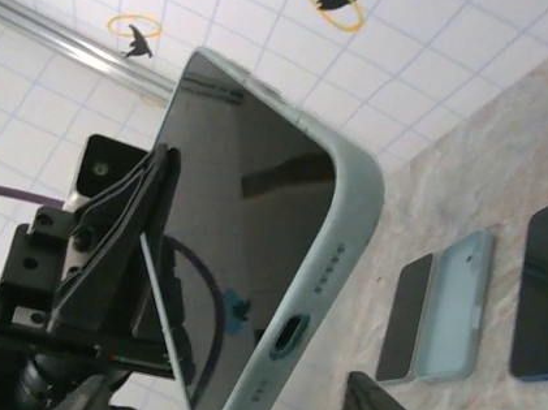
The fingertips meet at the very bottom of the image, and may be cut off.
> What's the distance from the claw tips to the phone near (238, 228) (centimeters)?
4.3cm
